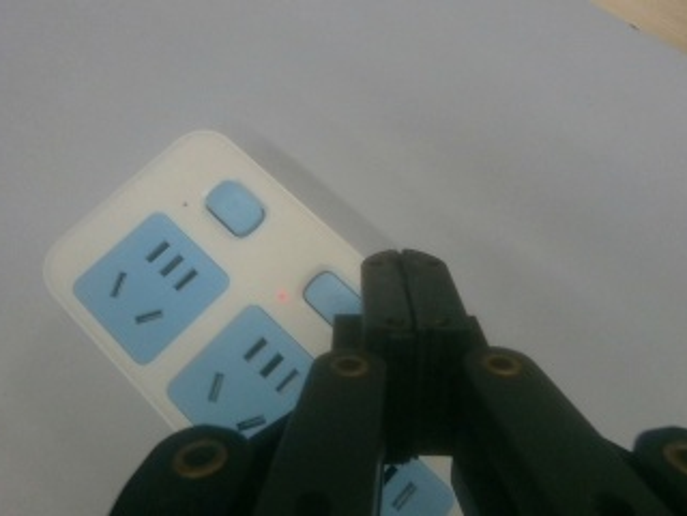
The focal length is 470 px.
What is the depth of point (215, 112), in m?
0.19
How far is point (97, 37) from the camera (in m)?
0.20
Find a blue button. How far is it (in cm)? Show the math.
Pixel: (232, 205)
Edge pixels: (216, 187), (255, 227)
Apparent size = √((255 − 216)² + (227 − 187)²) = 56 px
Real size ≈ 1.8 cm
Depth = focal length × real size / apparent size = 470 × 1.8 / 56 = 15.1 cm
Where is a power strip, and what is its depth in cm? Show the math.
Pixel: (202, 274)
Edge pixels: (124, 371), (303, 207)
Apparent size = √((303 − 124)² + (371 − 207)²) = 243 px
Real size ≈ 6.9 cm
Depth = focal length × real size / apparent size = 470 × 6.9 / 243 = 13.3 cm
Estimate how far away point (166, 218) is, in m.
0.14
